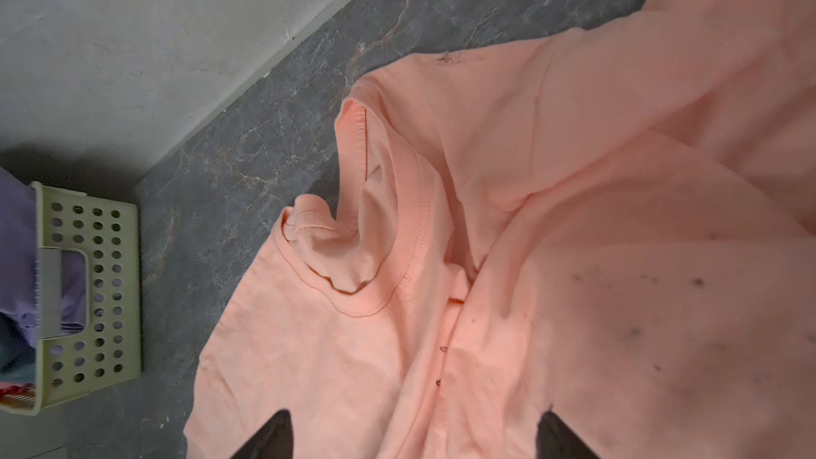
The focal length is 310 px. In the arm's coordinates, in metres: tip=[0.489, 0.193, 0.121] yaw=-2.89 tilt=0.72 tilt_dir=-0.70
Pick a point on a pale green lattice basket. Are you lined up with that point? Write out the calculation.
Pale green lattice basket: at (87, 296)
Where the gripper would land if it went straight down: (488, 354)
Gap right in the image ≈ -0.406 m
Gap up in the image ≈ 0.026 m
Image right, in the arm's axes = (cos(yaw), sin(yaw)) = (cos(-2.89), sin(-2.89)) = (-0.969, -0.249)
Image up, in the arm's axes = (-sin(yaw), cos(yaw)) = (0.249, -0.969)
Move = gap right × image right + gap up × image up = -0.406 × (-0.969, -0.249) + 0.026 × (0.249, -0.969) = (0.400, 0.076) m
Goal = tip + move = (0.489, 0.193) + (0.400, 0.076) = (0.889, 0.269) m
Distance to move = √(0.400² + 0.076²) = 0.407 m
Lined up (within 0.02 m)? 0.407 ≥ 0.02, so no
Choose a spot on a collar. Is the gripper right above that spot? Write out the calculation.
Collar: at (375, 209)
Where the gripper would land if it went straight down: (488, 354)
Gap right in the image ≈ -0.076 m
Gap up in the image ≈ 0.087 m
Image right, in the arm's axes = (cos(yaw), sin(yaw)) = (cos(-2.89), sin(-2.89)) = (-0.969, -0.249)
Image up, in the arm's axes = (-sin(yaw), cos(yaw)) = (0.249, -0.969)
Move = gap right × image right + gap up × image up = -0.076 × (-0.969, -0.249) + 0.087 × (0.249, -0.969) = (0.095, -0.065) m
Goal = tip + move = (0.489, 0.193) + (0.095, -0.065) = (0.584, 0.128) m
Distance to move = √(0.095² + (-0.065)²) = 0.115 m
Lined up (within 0.02 m)? 0.115 ≥ 0.02, so no
